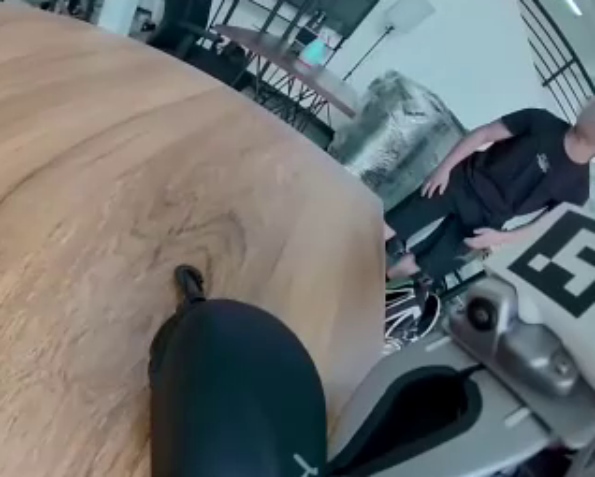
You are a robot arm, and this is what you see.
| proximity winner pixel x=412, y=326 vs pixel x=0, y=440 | pixel x=0, y=440 |
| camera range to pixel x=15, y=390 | 6.9cm |
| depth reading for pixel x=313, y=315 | 21.1cm |
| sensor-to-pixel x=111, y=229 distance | 15.3cm |
